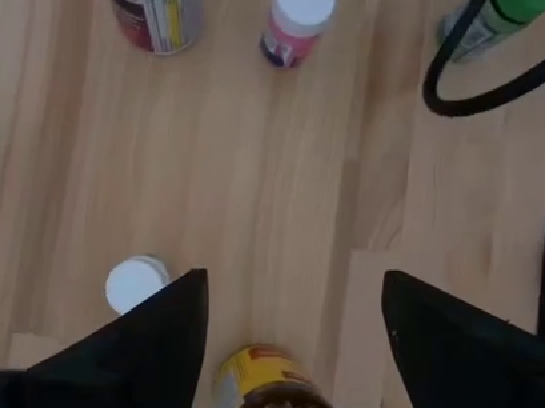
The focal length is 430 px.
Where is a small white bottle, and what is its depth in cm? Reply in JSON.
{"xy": [304, 0], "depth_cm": 26.7}
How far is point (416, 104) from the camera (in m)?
0.41
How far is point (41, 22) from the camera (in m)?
0.36
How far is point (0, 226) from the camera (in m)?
0.35
